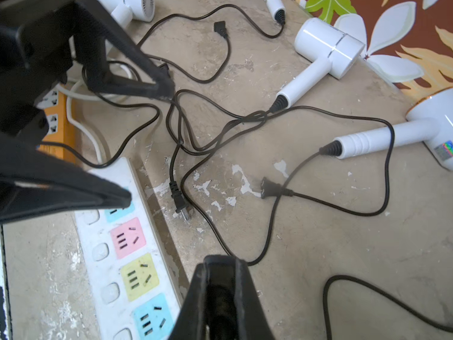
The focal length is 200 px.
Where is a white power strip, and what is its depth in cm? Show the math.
Position in the image: (132, 282)
Edges: (85, 261), (160, 244)
Size in the image = √((160 − 85)² + (261 − 244)²) = 77 px
Real size ≈ 8.2 cm
Depth = focal length × real size / size in the image = 200 × 8.2 / 77 = 21.3 cm
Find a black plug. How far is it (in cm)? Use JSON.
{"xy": [220, 28], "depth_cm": 45.3}
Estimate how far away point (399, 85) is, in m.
0.45
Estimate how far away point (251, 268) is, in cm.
25.7
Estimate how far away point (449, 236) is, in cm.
29.1
